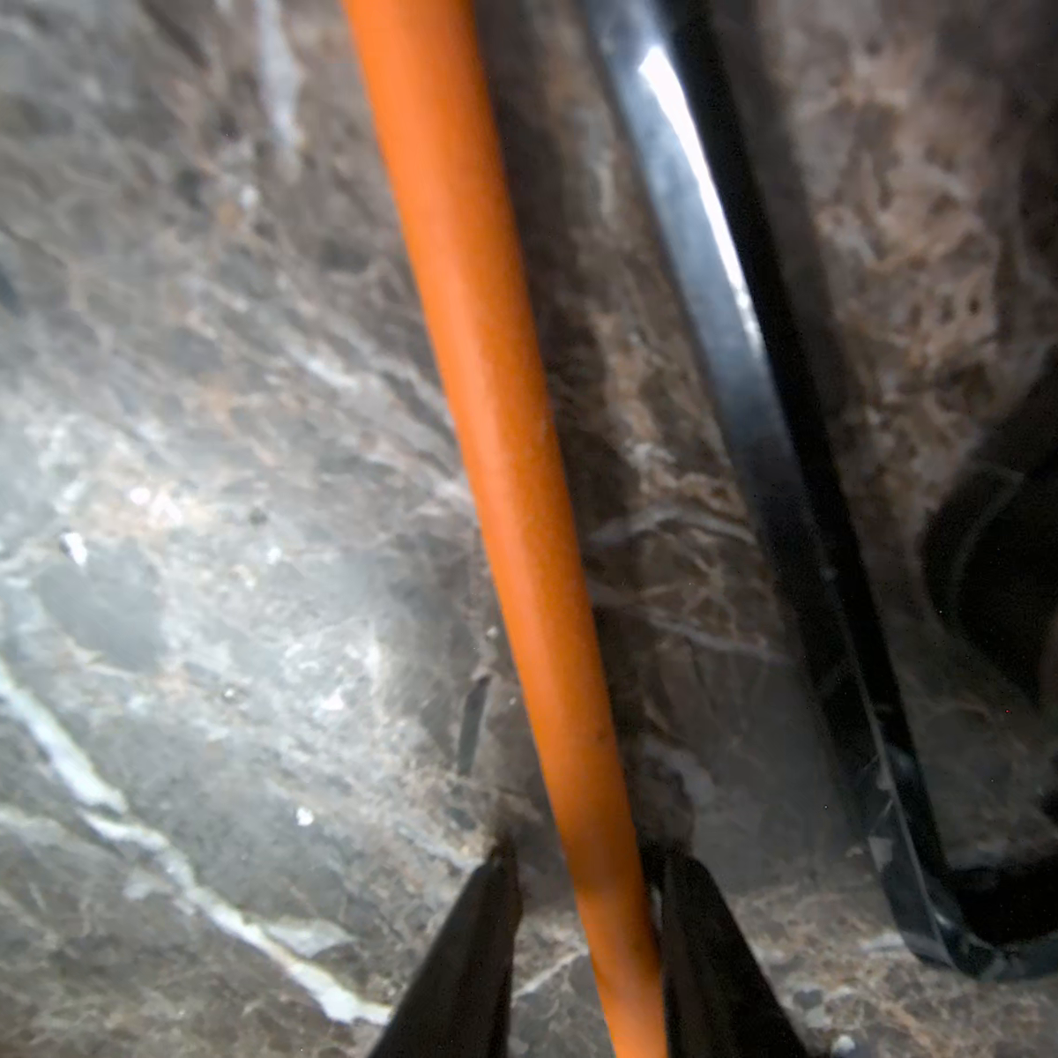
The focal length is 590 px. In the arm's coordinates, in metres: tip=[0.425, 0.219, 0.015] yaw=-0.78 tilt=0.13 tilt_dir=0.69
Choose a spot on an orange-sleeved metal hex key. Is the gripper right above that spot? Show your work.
Orange-sleeved metal hex key: pixel (502, 413)
Spot straight below the gripper: (584, 877)
Offset right in the picture: about -0.010 m
Offset up in the picture: about 0.071 m
Picture right, in the arm's axes = (cos(yaw), sin(yaw)) = (cos(-0.78), sin(-0.78)) = (0.711, -0.703)
Picture up, in the arm's axes = (-sin(yaw), cos(yaw)) = (0.703, 0.711)
Move = offset right * picture right + offset up * picture up = -0.010 * (0.711, -0.703) + 0.071 * (0.703, 0.711) = (0.043, 0.058) m
Goal = tip + move = (0.425, 0.219) + (0.043, 0.058) = (0.468, 0.277) m
Length of the move = sqrt(0.043^2 + 0.058^2) = 0.072 m
Lined up (within 0.02 m)? 0.072 >= 0.02, so no
